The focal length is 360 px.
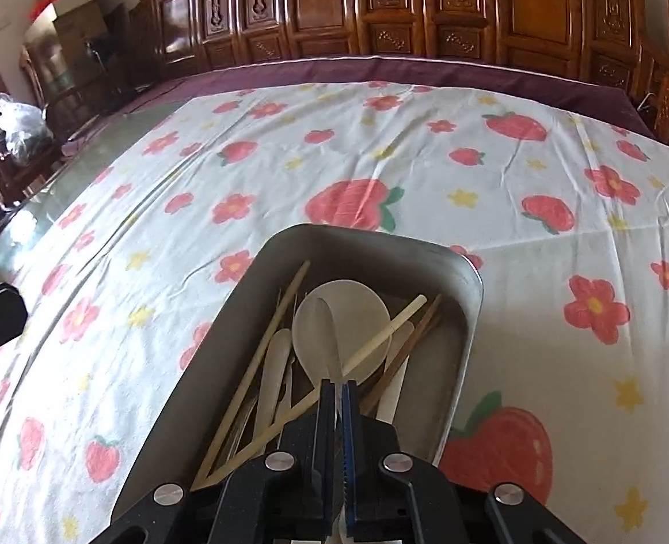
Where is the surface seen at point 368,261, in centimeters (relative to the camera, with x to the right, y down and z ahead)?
(2.0, -0.6, 21.0)

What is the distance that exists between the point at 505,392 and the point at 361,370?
0.276ft

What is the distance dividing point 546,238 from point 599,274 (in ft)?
0.170

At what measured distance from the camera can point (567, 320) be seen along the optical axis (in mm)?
196

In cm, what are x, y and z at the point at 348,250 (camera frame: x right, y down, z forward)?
(0.8, -1.3, 20.9)

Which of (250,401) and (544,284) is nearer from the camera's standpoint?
(250,401)

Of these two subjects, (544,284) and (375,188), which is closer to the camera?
(544,284)

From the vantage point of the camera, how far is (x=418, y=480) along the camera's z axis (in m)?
0.068

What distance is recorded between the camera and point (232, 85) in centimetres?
100.9

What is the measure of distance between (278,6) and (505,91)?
2.852 ft

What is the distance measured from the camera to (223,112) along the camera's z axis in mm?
526

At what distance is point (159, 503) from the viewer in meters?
0.057

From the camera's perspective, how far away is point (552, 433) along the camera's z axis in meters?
0.153

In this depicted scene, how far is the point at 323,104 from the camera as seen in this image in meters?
0.464

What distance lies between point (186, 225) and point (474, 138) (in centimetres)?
31.7

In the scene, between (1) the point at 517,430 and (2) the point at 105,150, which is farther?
(2) the point at 105,150

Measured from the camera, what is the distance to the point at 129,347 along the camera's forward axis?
0.239 meters
